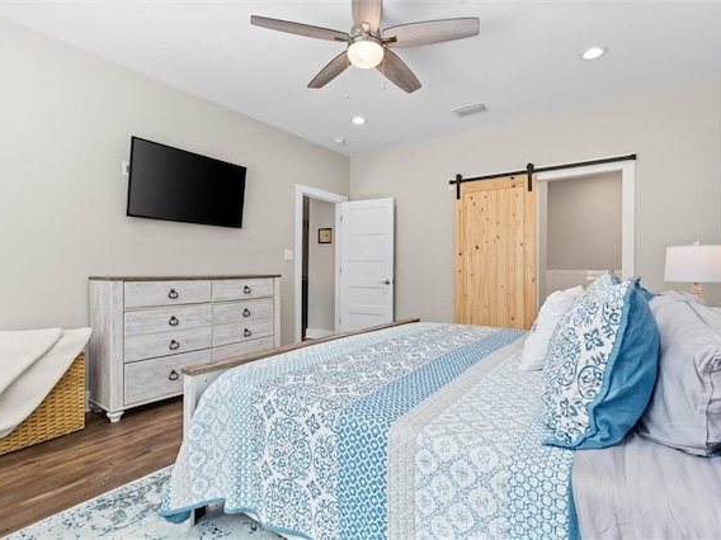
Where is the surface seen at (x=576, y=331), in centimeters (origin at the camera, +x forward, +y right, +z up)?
(105, 60, -17)

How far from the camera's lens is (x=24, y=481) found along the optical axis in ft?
6.39

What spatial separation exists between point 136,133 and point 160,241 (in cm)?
88

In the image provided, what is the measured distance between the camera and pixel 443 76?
10.3 feet

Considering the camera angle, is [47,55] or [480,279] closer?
[47,55]

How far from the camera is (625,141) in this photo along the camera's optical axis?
348 cm

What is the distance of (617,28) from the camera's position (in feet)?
8.18

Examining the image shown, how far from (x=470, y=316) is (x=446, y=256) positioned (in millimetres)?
756

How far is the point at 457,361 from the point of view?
173cm

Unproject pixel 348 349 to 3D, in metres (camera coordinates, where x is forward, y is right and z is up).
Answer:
(1.92, -0.06, -0.39)

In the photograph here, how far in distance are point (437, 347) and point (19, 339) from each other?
7.80 ft

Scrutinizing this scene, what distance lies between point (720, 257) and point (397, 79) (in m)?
2.44

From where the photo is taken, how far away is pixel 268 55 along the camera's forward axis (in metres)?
2.86

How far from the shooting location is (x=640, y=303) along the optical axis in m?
0.99

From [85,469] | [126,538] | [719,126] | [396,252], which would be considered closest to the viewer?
[126,538]

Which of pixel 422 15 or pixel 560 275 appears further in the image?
pixel 560 275

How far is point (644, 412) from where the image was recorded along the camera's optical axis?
96 cm

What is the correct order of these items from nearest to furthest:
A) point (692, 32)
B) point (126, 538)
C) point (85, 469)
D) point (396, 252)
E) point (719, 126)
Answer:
point (126, 538) < point (85, 469) < point (692, 32) < point (719, 126) < point (396, 252)

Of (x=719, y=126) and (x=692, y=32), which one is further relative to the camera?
(x=719, y=126)

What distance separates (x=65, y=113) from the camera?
109 inches

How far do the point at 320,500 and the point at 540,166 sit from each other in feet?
12.5

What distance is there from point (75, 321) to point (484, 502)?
3.03m

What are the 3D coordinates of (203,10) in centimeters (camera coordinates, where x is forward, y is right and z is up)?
(239, -96, 159)
